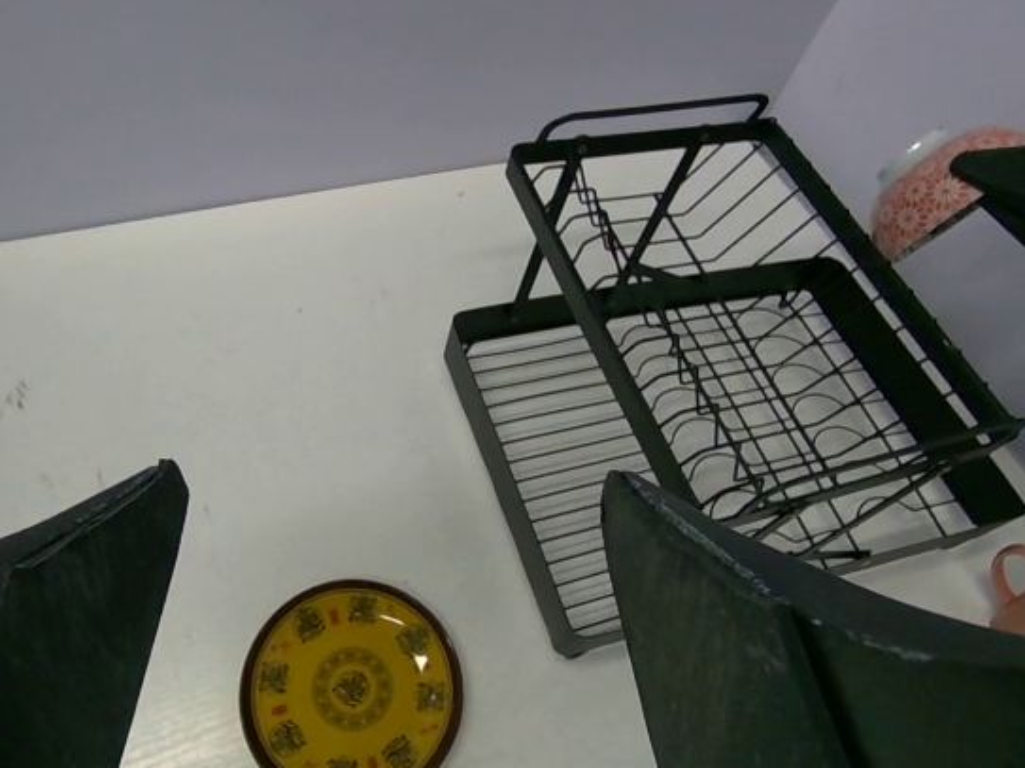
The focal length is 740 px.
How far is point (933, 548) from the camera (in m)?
0.615
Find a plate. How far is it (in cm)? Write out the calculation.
Pixel: (353, 691)
Opposite edges: (242, 696), (461, 696)
Size in pixels = 461 - 242 = 219 px
Actual size: about 15.0 cm
Depth = focal length * actual size / size in pixels = 740 * 15.0 / 219 = 50.7 cm
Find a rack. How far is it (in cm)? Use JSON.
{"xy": [718, 342], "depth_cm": 70.8}
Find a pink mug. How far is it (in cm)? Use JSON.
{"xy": [1012, 606], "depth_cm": 58.8}
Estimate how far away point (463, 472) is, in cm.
61.8
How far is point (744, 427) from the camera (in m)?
0.656
